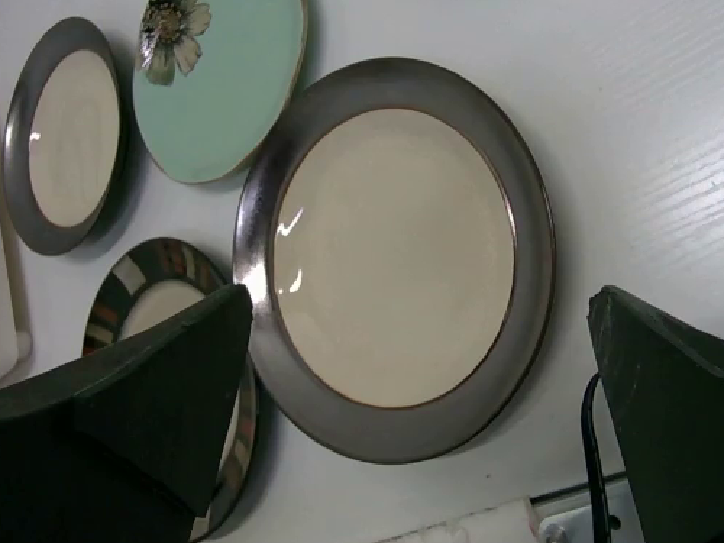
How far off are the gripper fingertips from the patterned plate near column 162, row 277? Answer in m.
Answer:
Close to 0.360 m.
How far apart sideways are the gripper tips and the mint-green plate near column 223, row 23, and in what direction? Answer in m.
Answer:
That's 0.153 m to the left.
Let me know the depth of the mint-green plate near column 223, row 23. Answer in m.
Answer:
Depth: 0.437 m.
